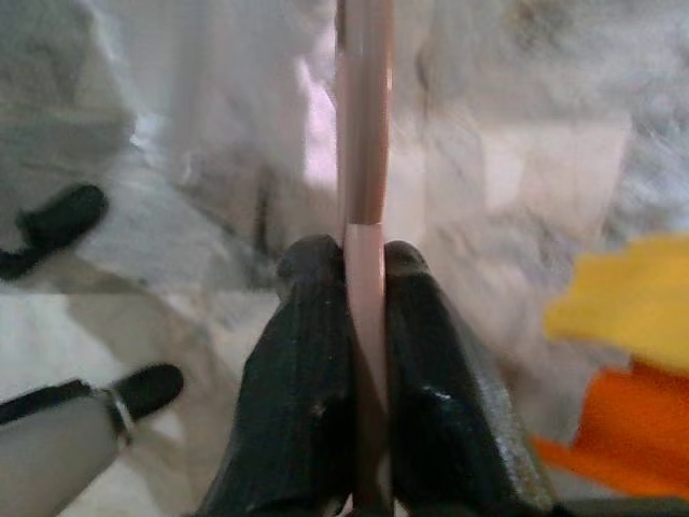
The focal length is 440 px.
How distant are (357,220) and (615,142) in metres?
1.102

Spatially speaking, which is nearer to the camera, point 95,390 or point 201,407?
point 95,390

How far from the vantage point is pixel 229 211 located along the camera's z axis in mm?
744

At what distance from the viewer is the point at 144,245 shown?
2.317 ft

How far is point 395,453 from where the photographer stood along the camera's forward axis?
65mm

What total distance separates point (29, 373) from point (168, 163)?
1.248 ft

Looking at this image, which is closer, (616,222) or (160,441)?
(160,441)

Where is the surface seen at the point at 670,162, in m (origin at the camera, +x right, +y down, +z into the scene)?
(0.742, -0.210, 1.001)

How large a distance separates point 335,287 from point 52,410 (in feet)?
1.243

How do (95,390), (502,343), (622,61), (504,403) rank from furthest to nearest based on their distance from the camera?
(622,61) → (502,343) → (95,390) → (504,403)

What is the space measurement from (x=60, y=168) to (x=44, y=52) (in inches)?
8.12

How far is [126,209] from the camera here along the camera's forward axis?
0.709 meters

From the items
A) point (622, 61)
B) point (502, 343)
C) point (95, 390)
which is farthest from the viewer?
point (622, 61)

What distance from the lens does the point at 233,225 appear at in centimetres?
74.1

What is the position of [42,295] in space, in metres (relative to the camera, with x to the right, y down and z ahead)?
(-0.463, 0.064, 0.666)

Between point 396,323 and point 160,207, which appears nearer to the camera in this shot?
point 396,323

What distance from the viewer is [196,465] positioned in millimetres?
674

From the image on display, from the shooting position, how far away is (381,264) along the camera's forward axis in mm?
76

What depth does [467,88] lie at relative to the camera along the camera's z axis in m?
0.905

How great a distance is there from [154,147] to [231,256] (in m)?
0.227

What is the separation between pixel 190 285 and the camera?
71.2cm

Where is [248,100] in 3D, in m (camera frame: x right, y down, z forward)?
(-0.175, -0.275, 0.784)

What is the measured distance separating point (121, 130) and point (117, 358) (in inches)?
14.62
